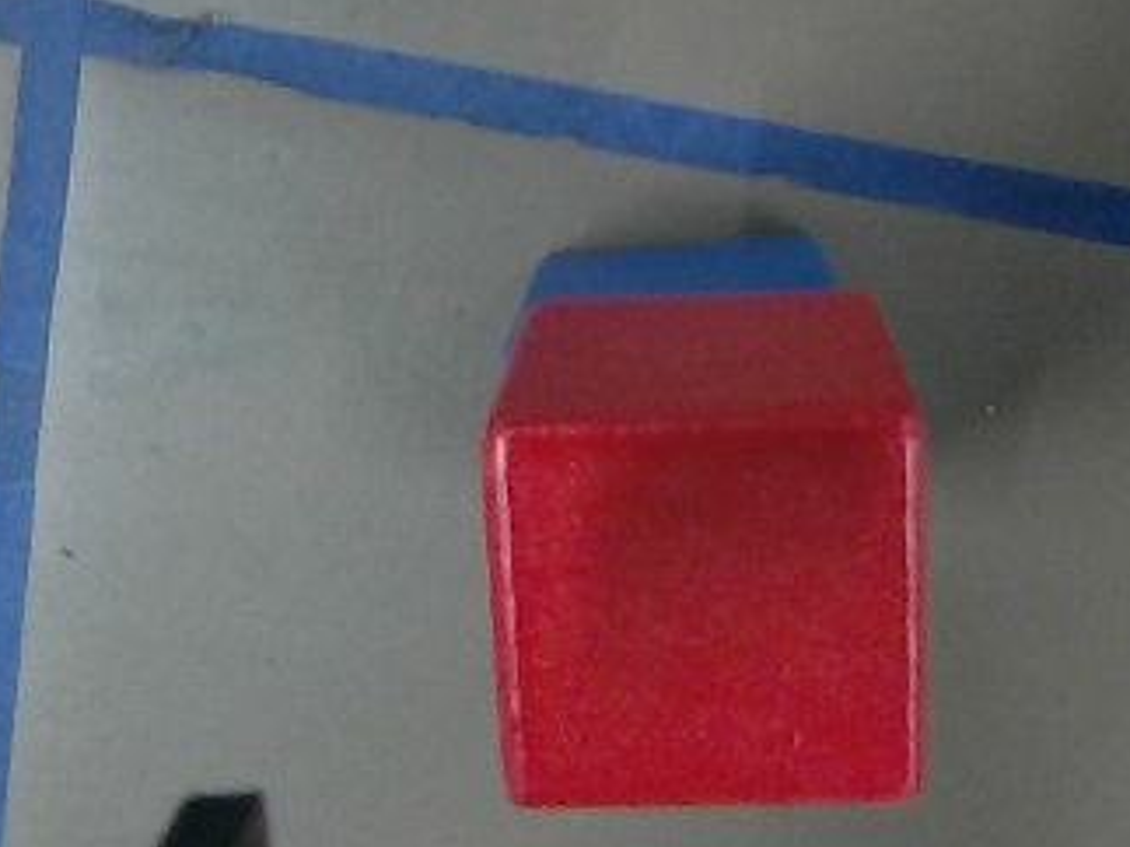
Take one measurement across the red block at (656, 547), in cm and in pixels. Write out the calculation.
Physical span ≈ 4.8 cm
Endpoints: (491, 547), (921, 547)
Apparent span = 921 − 491 = 430 px
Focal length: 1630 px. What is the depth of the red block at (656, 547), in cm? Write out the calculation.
Depth = focal length × physical span ÷ apparent span = 1630 × 4.8 ÷ 430 = 18.2 cm
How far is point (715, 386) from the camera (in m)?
0.192
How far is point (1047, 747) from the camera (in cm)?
29.5
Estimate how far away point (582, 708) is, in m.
0.187
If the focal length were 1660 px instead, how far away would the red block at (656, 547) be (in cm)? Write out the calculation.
Depth = focal length × physical span ÷ apparent span = 1660 × 4.8 ÷ 430 = 18.5 cm
